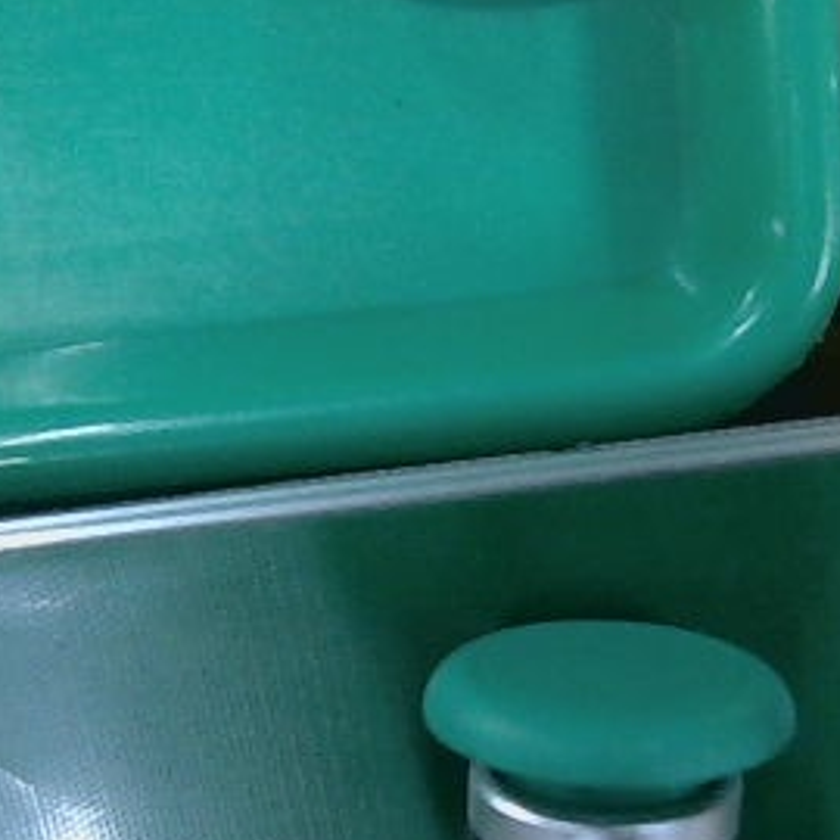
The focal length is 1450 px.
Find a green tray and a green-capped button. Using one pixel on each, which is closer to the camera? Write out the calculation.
Green tray: at (10, 197), depth ≈ 21.9 cm
Green-capped button: at (598, 710), depth ≈ 15.8 cm
Depths: 15.8 < 21.9
Answer: green-capped button
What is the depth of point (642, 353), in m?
0.20
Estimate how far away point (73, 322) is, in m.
0.22
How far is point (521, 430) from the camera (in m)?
0.20
